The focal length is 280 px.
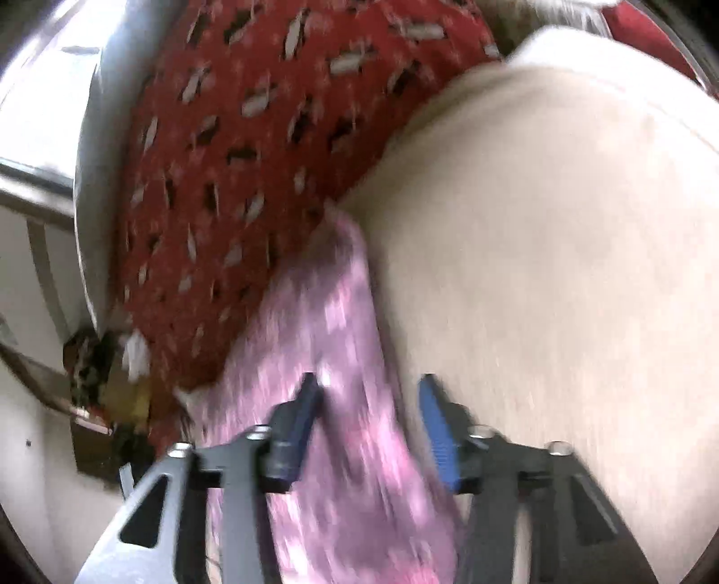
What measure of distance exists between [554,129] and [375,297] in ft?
0.474

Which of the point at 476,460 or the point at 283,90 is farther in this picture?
the point at 283,90

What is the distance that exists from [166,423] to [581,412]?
1.220 m

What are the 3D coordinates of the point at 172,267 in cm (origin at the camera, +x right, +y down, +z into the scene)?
(-28.6, -5.8, 33.8)

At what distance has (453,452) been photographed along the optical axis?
68 millimetres

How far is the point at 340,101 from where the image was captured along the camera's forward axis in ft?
0.698

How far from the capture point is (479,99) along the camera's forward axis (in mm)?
135

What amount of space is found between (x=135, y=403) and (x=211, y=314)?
32.66 inches

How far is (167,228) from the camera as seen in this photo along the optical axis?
0.287 metres

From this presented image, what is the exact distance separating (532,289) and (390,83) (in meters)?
0.239

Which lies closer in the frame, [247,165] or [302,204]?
[247,165]

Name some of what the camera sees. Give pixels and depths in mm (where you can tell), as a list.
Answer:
- blanket (330,337)
- cushion (234,157): 240 mm

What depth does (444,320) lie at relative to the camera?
128mm

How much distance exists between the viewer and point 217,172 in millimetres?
248

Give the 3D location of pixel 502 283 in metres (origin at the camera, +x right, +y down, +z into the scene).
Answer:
(0.058, -0.010, 0.106)

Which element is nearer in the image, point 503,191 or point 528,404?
point 528,404

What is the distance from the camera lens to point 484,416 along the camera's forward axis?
0.323ft

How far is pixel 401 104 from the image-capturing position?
22.1 cm
